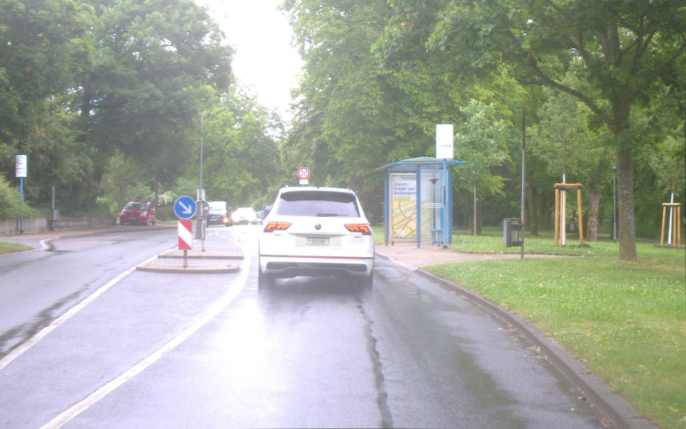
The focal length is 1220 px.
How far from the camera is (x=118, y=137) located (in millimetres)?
74566

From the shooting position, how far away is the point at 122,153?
7493 cm

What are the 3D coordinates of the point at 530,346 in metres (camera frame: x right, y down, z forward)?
(1.98, 1.41, 12.75)

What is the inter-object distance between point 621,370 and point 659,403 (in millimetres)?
1490

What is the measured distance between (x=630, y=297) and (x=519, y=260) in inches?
342

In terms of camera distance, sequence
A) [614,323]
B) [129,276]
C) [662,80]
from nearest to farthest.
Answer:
1. [614,323]
2. [129,276]
3. [662,80]

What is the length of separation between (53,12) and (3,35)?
1336 mm

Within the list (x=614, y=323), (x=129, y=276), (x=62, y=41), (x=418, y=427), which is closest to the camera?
(x=418, y=427)

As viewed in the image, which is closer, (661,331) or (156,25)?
(661,331)

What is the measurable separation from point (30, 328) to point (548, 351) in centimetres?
563

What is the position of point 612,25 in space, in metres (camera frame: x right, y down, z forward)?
(4.92, -3.32, 22.18)

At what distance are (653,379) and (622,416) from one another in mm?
1465

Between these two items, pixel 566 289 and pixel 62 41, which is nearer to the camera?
pixel 566 289

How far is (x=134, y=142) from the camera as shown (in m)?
74.9

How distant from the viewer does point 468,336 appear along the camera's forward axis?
13.5 metres

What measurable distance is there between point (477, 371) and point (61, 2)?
2440cm

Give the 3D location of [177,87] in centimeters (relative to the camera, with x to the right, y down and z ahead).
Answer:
(-893, -671, 6710)

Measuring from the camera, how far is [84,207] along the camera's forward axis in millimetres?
63500

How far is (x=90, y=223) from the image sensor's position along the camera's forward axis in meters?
64.7

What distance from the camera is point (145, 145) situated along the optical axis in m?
75.9

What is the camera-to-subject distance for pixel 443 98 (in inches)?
1889

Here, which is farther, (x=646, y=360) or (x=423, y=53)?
(x=423, y=53)

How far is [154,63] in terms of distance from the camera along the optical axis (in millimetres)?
67427
